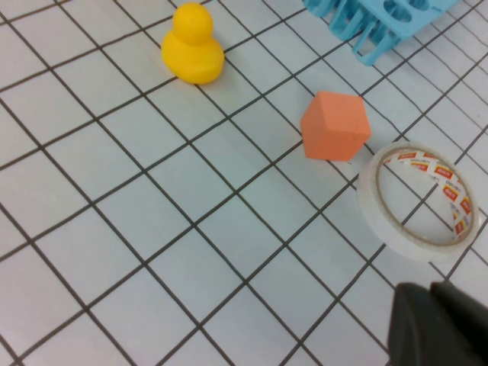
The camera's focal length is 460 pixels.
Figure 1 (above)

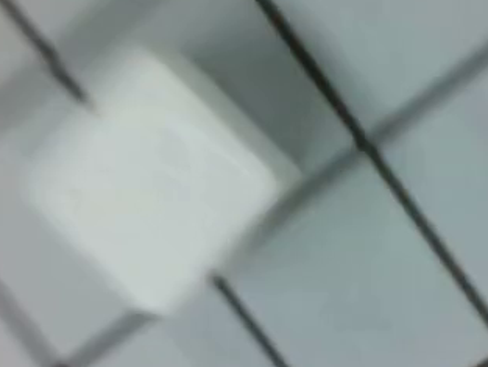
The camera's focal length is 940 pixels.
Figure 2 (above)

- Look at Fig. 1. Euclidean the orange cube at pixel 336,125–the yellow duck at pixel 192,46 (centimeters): 11.8
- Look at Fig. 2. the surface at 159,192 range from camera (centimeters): 17.4
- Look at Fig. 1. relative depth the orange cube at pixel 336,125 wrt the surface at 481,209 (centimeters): -6.4
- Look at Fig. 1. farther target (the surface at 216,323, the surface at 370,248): surface at 370,248
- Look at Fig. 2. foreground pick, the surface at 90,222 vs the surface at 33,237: surface at 90,222
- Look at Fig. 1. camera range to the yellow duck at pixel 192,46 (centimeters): 33.4
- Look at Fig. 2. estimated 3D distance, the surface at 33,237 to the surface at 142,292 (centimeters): 4.2
